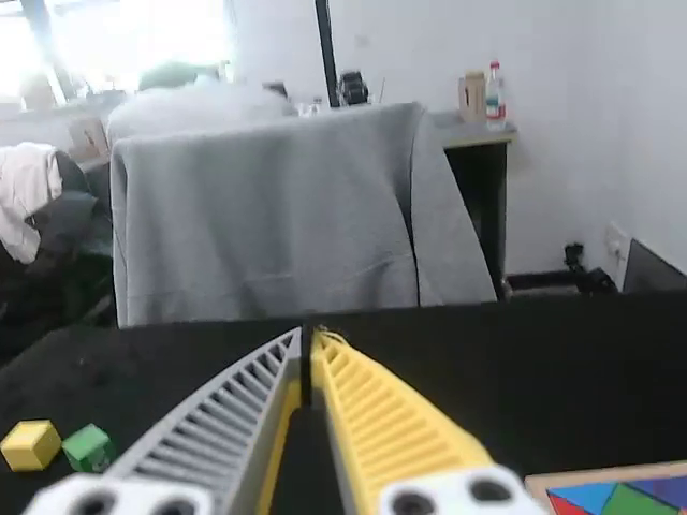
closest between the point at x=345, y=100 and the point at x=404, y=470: The point at x=404, y=470.
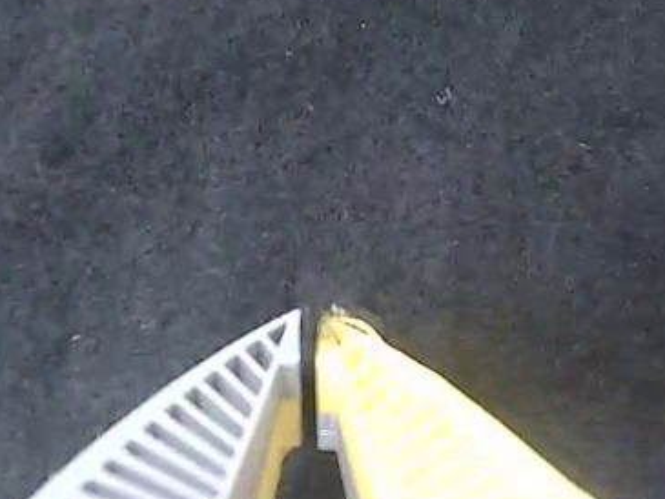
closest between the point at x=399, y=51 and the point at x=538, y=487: The point at x=538, y=487.
